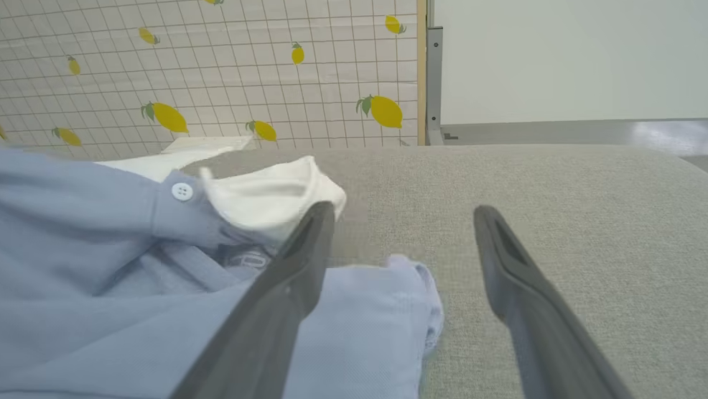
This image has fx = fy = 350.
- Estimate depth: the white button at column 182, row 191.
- I'd say 0.234 meters.
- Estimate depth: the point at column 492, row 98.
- I'd say 1.025 meters.
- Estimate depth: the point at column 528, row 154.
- I'd say 0.393 meters.
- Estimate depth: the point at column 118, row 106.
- I'd say 1.009 meters.
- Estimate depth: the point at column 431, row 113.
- I'd say 1.066 meters.
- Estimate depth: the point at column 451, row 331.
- I'd say 0.214 meters.
